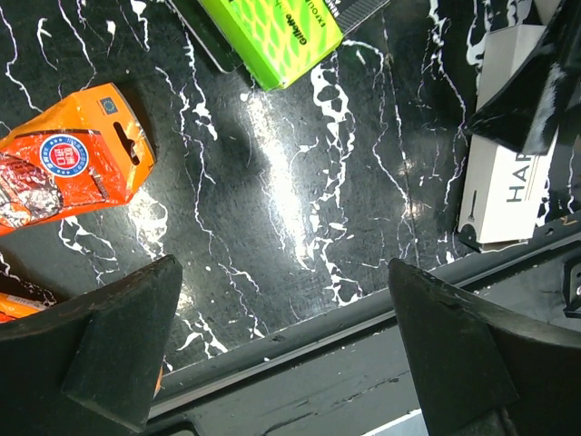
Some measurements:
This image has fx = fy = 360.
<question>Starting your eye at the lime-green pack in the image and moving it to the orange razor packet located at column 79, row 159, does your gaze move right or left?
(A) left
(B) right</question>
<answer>(A) left</answer>
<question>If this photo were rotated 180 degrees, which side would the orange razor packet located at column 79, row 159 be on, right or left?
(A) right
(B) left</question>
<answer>(A) right</answer>
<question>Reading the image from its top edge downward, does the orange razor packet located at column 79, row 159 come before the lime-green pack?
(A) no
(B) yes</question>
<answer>(A) no</answer>
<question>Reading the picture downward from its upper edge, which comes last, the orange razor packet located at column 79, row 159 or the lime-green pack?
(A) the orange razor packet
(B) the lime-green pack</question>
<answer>(A) the orange razor packet</answer>
